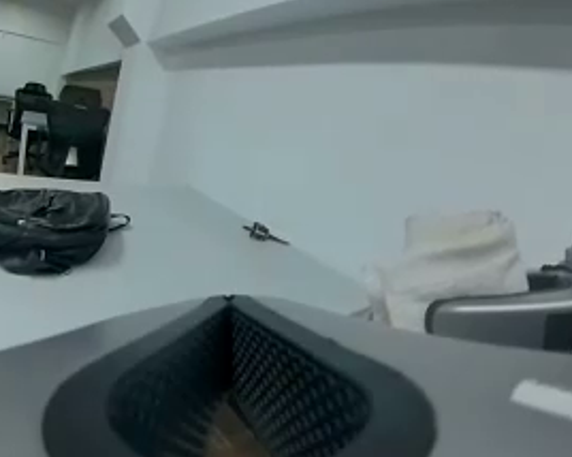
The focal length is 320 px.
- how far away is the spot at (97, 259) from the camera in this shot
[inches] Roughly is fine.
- Maybe 25 inches.
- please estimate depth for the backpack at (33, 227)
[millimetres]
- The depth is 486 millimetres.
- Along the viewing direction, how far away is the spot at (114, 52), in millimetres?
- Depth: 2239 millimetres.
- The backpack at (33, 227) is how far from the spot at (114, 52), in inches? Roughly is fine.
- Best guess: 100 inches.
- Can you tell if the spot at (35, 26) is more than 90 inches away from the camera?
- yep
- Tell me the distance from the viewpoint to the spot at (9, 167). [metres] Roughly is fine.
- Close to 2.93 metres.
